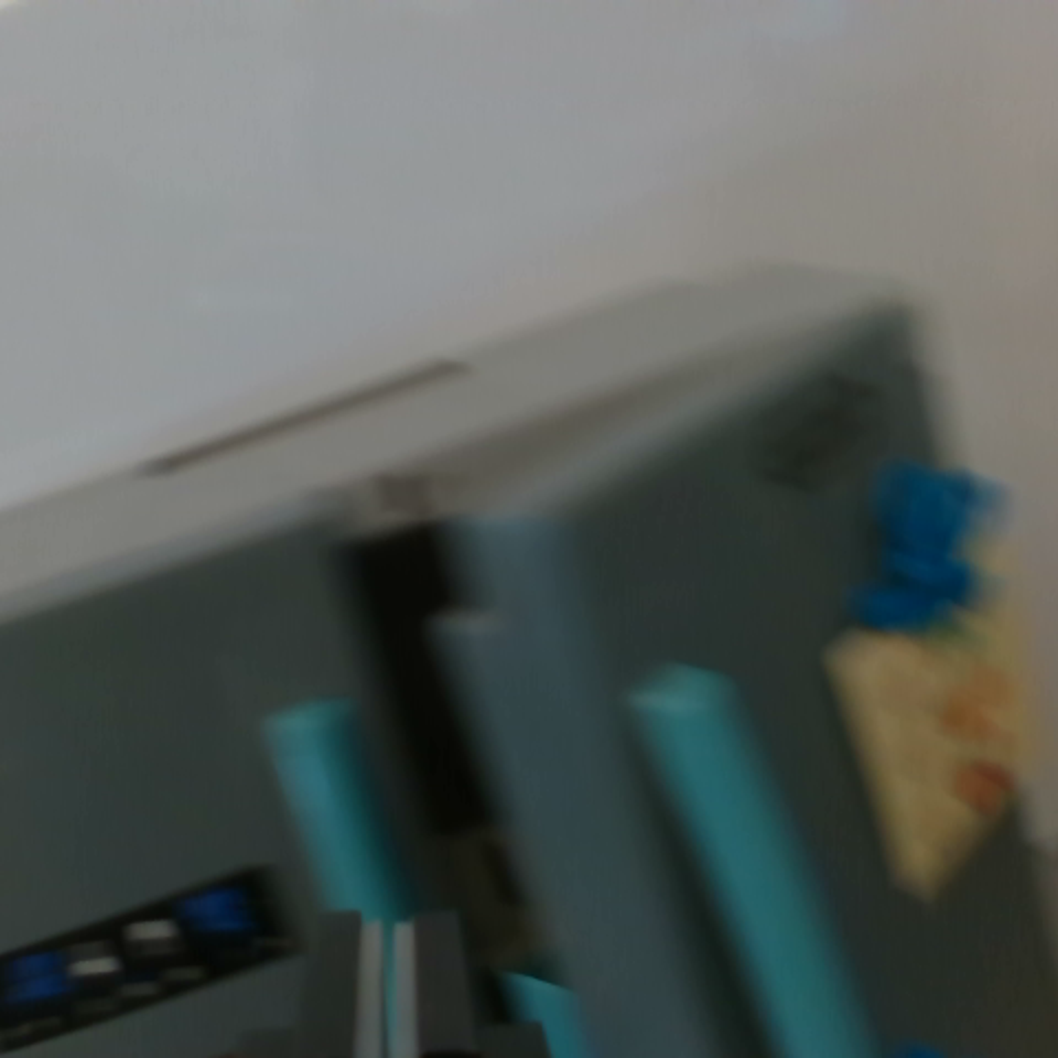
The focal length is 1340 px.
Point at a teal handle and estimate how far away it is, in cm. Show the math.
Position in the image: (748, 860)
Endpoints: (709, 888), (805, 848)
Size in the image = sqrt((805 - 709)**2 + (888 - 848)**2) = 104 px
Real size ~ 2.5 cm
Distance from the camera = focal length * real size / size in the image = 1340 * 2.5 / 104 = 32.2 cm
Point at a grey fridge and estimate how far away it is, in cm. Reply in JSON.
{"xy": [76, 750], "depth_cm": 36.2}
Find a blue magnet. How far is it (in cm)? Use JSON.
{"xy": [924, 541], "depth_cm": 38.2}
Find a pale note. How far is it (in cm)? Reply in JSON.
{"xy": [946, 739], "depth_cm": 39.0}
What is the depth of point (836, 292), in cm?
42.6
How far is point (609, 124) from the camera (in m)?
0.604
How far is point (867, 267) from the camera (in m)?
0.632
